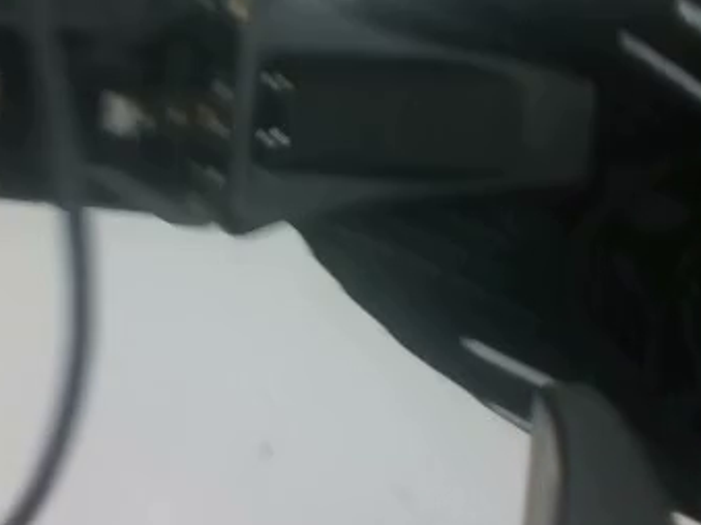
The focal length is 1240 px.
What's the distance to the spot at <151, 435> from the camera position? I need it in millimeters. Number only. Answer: 613
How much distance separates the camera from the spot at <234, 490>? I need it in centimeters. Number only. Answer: 57.6
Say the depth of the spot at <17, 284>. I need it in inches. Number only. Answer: 27.8
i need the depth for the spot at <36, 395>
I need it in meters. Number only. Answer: 0.661
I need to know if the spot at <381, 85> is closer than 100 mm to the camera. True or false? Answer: False.
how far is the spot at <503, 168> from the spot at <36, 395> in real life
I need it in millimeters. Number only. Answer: 464
